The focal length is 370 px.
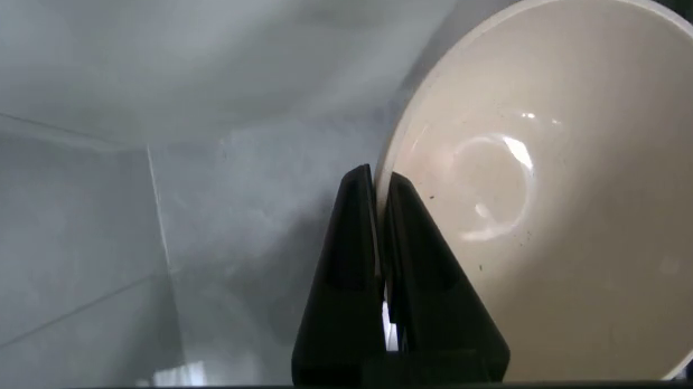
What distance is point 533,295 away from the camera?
17.2 cm

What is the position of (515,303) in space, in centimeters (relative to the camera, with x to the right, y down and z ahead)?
(8.1, 5.2, 17.1)

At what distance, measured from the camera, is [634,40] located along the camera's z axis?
134 mm

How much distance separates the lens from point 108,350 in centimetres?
48.7

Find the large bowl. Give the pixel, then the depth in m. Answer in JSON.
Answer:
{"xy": [552, 205], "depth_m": 0.180}

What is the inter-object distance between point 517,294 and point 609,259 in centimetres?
4.5

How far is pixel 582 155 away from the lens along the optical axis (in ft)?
0.569

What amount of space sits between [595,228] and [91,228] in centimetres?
57.1

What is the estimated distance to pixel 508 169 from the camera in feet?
0.588

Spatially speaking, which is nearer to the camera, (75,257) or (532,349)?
(532,349)

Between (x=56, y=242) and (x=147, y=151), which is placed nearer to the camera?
(x=56, y=242)

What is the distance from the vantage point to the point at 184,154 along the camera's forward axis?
2.267ft

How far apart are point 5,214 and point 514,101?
47.5 centimetres

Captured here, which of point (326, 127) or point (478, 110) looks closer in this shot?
point (478, 110)

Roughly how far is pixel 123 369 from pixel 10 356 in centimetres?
18.5

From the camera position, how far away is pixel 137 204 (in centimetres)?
62.5

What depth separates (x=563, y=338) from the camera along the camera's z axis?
0.156 m

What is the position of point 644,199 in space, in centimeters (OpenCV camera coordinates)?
(13.6, 0.2, 16.3)
